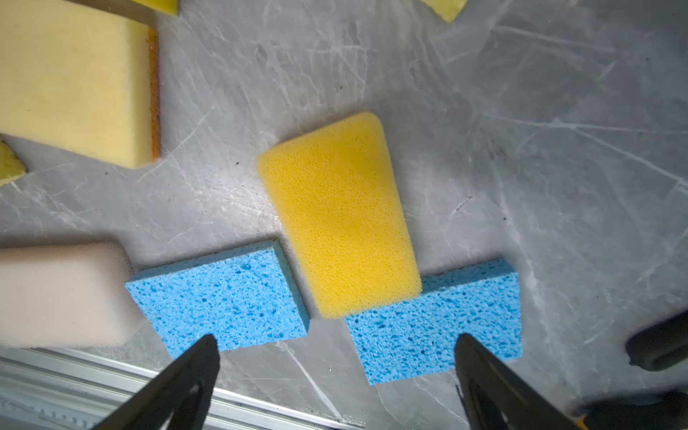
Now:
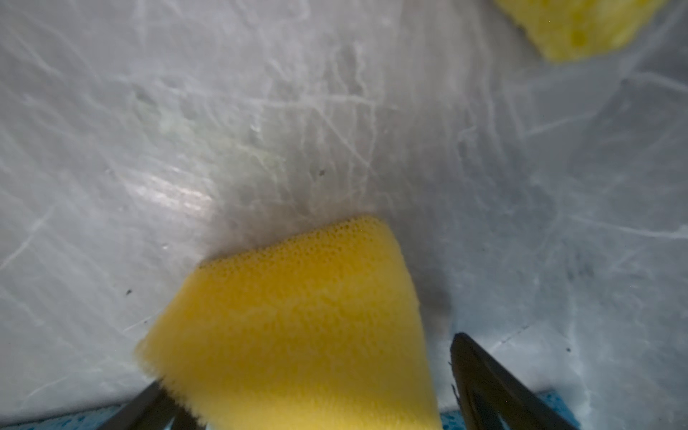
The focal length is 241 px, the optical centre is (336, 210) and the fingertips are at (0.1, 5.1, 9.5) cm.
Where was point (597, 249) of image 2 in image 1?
[504, 136]
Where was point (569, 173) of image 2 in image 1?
[474, 84]
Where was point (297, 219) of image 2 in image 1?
[328, 115]
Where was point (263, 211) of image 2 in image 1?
[310, 110]
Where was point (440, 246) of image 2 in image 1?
[407, 132]
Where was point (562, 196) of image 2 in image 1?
[473, 99]
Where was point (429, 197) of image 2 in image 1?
[398, 100]
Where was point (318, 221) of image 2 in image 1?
[338, 116]
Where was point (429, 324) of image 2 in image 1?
[407, 191]
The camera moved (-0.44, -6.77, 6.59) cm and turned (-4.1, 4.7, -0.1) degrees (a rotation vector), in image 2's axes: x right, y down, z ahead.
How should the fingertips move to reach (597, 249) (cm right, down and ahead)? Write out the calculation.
Match in image 1: (504, 136)
Lens distortion: small, but non-square pixels can throw off triangulation
Depth ~ 9.0 cm
Right of the camera = (x - centre x) * depth / focal length = (597 - 336) * 9.0 / 241 = 9.7 cm
Down from the camera = (y - centre y) * depth / focal length = (249 - 210) * 9.0 / 241 = 1.5 cm
From the fingertips = (right, down, depth) - fingertips = (9.7, 1.5, 9.0) - (0.1, 5.1, 9.5) = (9.6, -3.6, -0.5) cm
Between the fingers? no
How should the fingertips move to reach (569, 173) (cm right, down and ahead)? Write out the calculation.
Match in image 1: (474, 84)
Lens distortion: small
Corrected for the turn = (474, 84) rotated by (4.1, -4.7, 0.1) degrees = (454, 67)
Parallax in x = 454 - 569 = -115 px
Pixels from centre = 454 - 336 = 118 px
Depth = (focal length * move right - pixels from centre * move ahead) / parallax = (241 * (-0.44) - 118 * 6.59) / (-115) = (-106.04 - 777.62) / (-115) = -883.66 / (-115) = 7.7 cm
Right of the camera = (x - centre x) * depth / focal length = (569 - 336) * 7.7 / 241 = 7.4 cm
Down from the camera = (y - centre y) * depth / focal length = (173 - 210) * 7.7 / 241 = -1.2 cm
From the fingertips = (right, down, depth) - fingertips = (7.4, -1.2, 7.7) - (0.1, 5.1, 9.5) = (7.3, -6.3, -1.8) cm
Between the fingers? no
